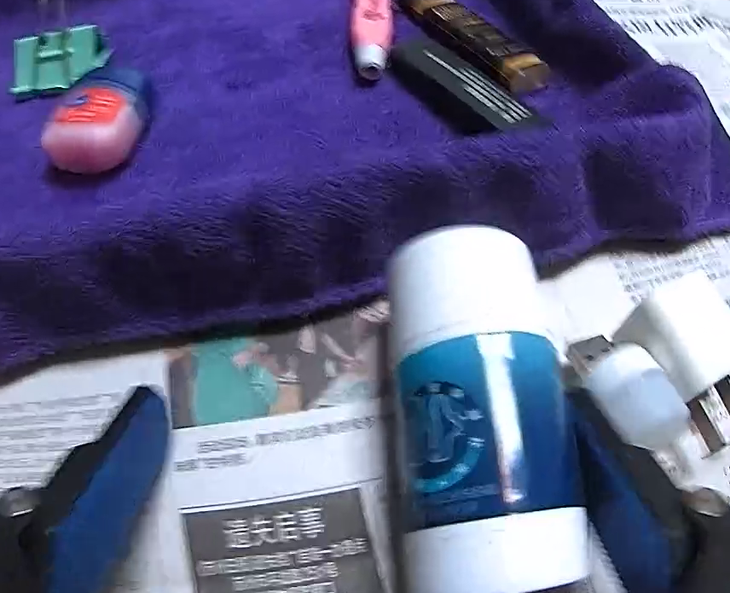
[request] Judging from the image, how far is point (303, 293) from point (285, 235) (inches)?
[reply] 0.7 inches
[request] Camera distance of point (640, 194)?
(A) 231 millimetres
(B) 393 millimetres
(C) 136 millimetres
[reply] C
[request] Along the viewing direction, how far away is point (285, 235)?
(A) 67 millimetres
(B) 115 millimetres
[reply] B
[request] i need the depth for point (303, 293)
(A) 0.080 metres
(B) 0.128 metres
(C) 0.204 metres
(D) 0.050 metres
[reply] B
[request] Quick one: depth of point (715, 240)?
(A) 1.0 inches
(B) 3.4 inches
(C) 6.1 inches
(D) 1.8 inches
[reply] C
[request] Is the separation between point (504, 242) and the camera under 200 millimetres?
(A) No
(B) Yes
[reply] B
